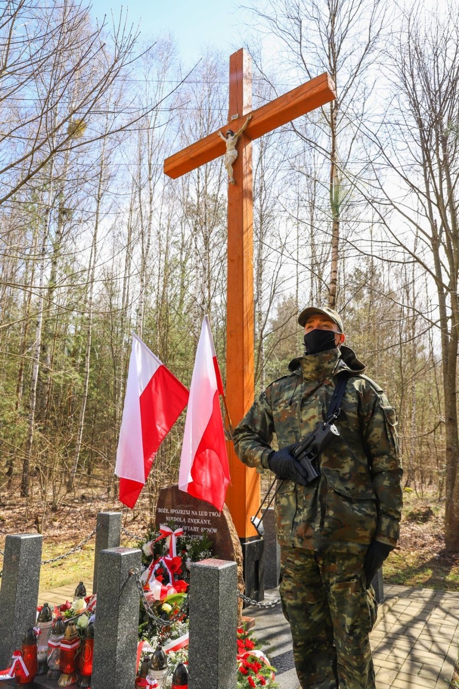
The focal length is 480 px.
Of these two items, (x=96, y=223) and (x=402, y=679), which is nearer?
(x=402, y=679)

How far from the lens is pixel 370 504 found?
230 centimetres

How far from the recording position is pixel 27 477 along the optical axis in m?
10.0

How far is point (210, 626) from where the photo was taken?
2230 millimetres

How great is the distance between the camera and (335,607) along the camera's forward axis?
2.29 m

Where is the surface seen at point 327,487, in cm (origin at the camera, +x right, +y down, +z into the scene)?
(48, 70, 234)

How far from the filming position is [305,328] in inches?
112

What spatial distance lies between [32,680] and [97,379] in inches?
584

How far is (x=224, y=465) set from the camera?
365 centimetres

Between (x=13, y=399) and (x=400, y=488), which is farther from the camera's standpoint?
(x=13, y=399)

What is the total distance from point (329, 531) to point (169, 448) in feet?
25.6

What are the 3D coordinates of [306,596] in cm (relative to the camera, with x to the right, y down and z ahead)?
(39, 127, 240)

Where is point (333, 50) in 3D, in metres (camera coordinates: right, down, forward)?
(1.46, -4.14, 6.70)

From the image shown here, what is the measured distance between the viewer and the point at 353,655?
2.23 meters

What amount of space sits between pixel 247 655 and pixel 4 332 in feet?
41.4

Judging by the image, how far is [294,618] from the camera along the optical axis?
2408mm

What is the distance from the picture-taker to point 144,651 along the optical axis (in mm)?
3035

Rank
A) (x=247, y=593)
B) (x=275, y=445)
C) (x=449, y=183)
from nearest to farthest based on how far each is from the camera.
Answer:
(x=247, y=593), (x=449, y=183), (x=275, y=445)

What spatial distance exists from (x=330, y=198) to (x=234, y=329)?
3.20 m

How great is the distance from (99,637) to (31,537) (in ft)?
3.29

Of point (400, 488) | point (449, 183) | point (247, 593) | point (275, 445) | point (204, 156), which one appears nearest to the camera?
point (400, 488)

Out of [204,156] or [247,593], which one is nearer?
[247,593]

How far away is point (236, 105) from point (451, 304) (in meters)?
4.00
